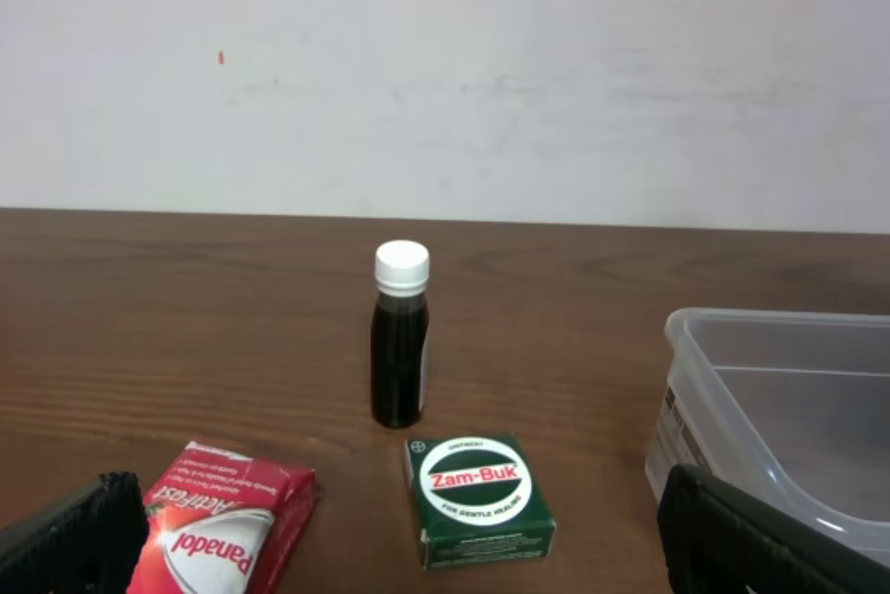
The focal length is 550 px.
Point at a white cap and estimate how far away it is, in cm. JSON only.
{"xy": [403, 267], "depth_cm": 28.7}
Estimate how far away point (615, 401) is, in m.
0.37
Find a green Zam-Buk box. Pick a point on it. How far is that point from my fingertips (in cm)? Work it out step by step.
Where the fingertips would meet: pixel (383, 496), depth: about 9.5 cm
Green Zam-Buk box: pixel (481, 500), depth: about 26.6 cm
Ahead = object depth - fingertip depth = 26.6 - 9.5 = 17.1 cm
Right of the fingertips: about 4.6 cm
Down from the fingertips: about 6.3 cm
Total distance = sqrt(ahead^2 + right^2 + down^2) = sqrt(17.1^2 + 4.6^2 + 6.3^2) = 18.8 cm
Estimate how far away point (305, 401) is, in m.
0.36
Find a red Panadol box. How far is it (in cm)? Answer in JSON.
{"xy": [222, 529], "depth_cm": 23.8}
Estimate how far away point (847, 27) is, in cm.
49.1
